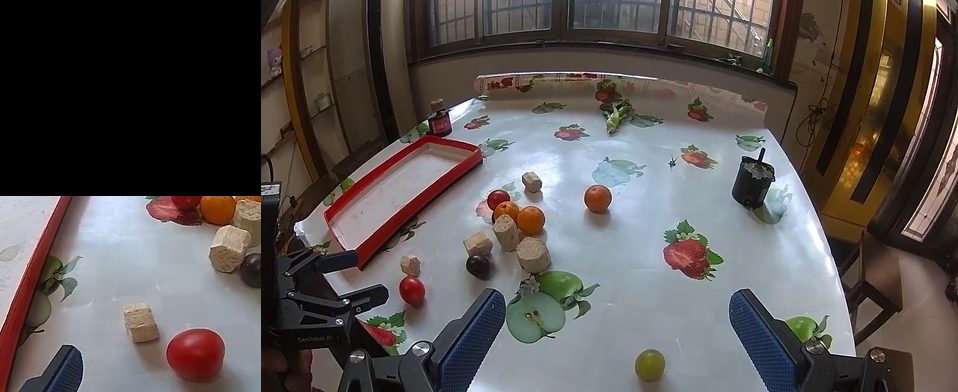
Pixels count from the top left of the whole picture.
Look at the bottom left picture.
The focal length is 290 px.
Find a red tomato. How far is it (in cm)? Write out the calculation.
Pixel: (195, 354)
Edges: (165, 355), (224, 355)
Apparent size = 224 - 165 = 59 px
Actual size ≈ 3.4 cm
Distance from the camera = focal length · actual size / apparent size = 290 · 3.4 / 59 = 16.7 cm
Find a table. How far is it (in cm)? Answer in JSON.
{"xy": [118, 268], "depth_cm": 23.0}
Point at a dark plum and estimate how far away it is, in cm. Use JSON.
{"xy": [257, 270], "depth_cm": 20.7}
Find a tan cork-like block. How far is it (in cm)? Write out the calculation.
Pixel: (141, 322)
Edges: (133, 304), (147, 341)
Apparent size = √((147 - 133)² + (341 - 304)²) = 40 px
Actual size ≈ 2.5 cm
Distance from the camera = focal length · actual size / apparent size = 290 · 2.5 / 40 = 18.1 cm
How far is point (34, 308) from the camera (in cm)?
19.9
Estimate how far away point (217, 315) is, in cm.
20.4
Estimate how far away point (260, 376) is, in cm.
17.2
